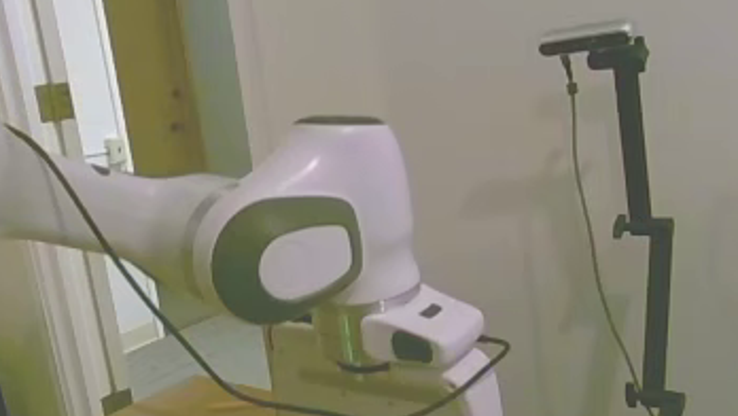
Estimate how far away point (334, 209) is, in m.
0.551
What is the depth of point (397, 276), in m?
0.604
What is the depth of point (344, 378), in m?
0.667
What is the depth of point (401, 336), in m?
0.594
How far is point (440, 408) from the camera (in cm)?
61.5
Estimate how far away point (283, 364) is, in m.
0.700
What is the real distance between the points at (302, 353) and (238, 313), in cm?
14.5
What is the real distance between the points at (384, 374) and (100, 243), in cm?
23.3
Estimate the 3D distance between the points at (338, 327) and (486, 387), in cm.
11.5
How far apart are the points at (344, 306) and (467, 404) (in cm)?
11.2
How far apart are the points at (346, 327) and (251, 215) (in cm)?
12.7
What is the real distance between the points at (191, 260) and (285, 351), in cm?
16.5
